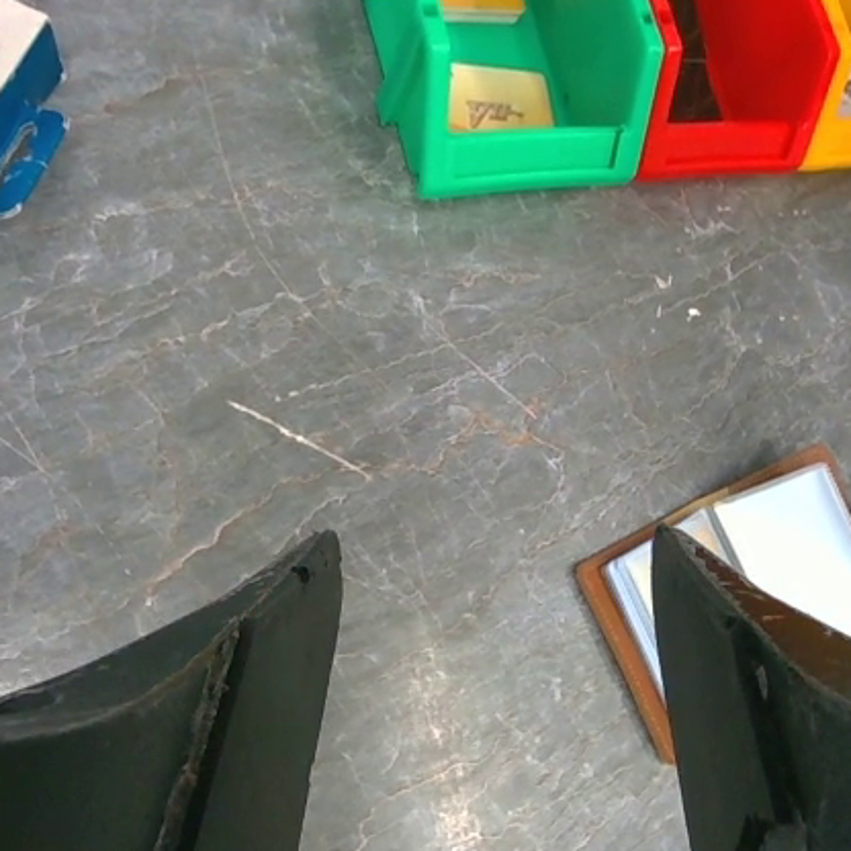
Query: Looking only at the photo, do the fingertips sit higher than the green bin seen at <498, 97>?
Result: No.
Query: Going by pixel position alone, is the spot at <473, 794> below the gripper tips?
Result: Yes.
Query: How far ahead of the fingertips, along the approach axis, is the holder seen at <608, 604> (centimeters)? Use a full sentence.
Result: The forward offset of the holder seen at <608, 604> from the gripper's fingertips along the gripper's axis is 10.8 centimeters.
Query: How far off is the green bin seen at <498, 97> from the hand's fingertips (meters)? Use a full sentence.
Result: From the fingertips, the distance to the green bin seen at <498, 97> comes to 0.344 meters.
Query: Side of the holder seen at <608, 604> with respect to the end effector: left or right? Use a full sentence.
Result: The holder seen at <608, 604> is positioned to the gripper's right.
